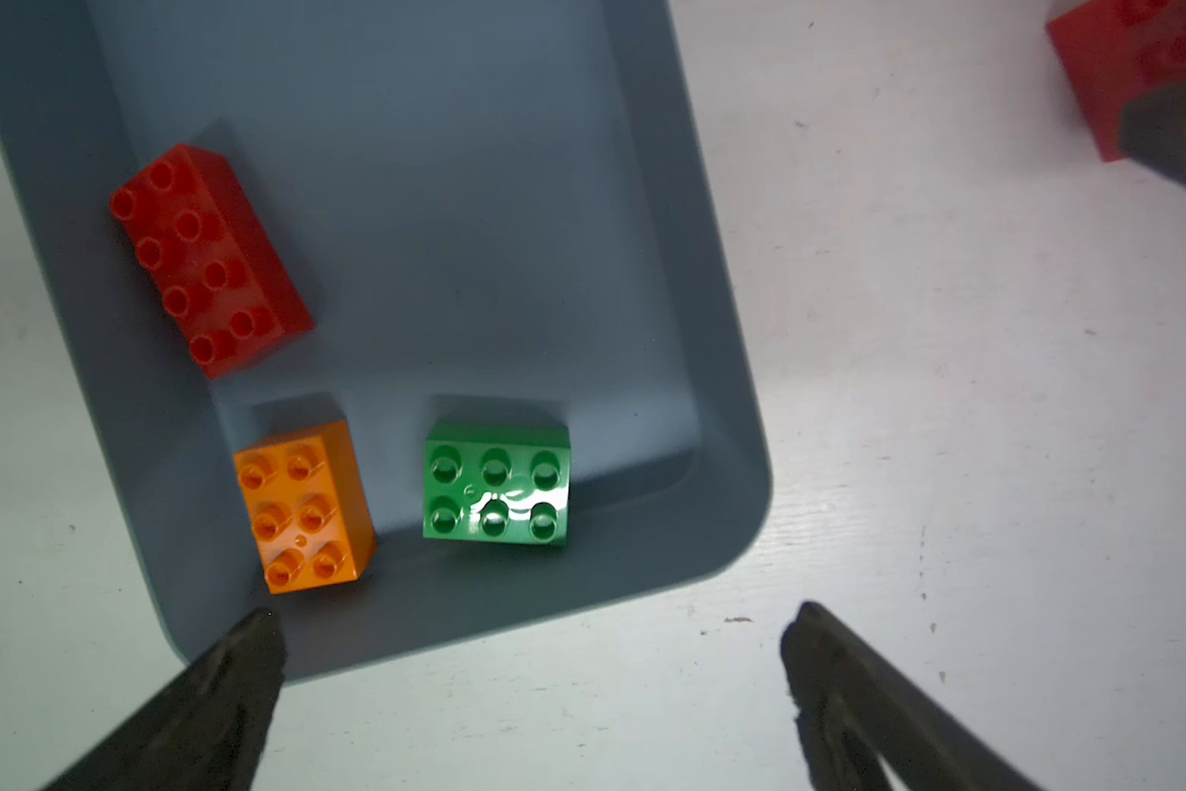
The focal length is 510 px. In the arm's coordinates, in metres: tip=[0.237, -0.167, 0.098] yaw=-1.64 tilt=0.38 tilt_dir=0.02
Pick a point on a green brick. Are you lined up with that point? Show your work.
Green brick: pixel (498, 473)
Spot straight below the gripper: (546, 490)
Offset right in the image ≈ -0.016 m
Offset up in the image ≈ 0.005 m
Image right, in the arm's axes = (cos(yaw), sin(yaw)) = (cos(-1.64), sin(-1.64)) = (-0.069, -0.998)
Image up, in the arm's axes = (-sin(yaw), cos(yaw)) = (0.998, -0.069)
Move = offset right · image right + offset up · image up = -0.016 · (-0.069, -0.998) + 0.005 · (0.998, -0.069) = (0.006, 0.016) m
New position = tip + move = (0.237, -0.167) + (0.006, 0.016) = (0.243, -0.151) m
Distance to move = √(0.006² + 0.016²) = 0.017 m
Lined up (within 0.02 m)? 0.017 < 0.02, so yes
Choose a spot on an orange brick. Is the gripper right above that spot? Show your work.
Orange brick: pixel (301, 486)
Spot straight below the gripper: (546, 490)
Offset right in the image ≈ -0.082 m
Offset up in the image ≈ -0.001 m
Image right, in the arm's axes = (cos(yaw), sin(yaw)) = (cos(-1.64), sin(-1.64)) = (-0.069, -0.998)
Image up, in the arm's axes = (-sin(yaw), cos(yaw)) = (0.998, -0.069)
Move = offset right · image right + offset up · image up = -0.082 · (-0.069, -0.998) + (-0.001) · (0.998, -0.069) = (0.005, 0.082) m
New position = tip + move = (0.237, -0.167) + (0.005, 0.082) = (0.242, -0.085) m
Distance to move = √(0.005² + 0.082²) = 0.082 m
Lined up (within 0.02 m)? 0.082 ≥ 0.02, so no
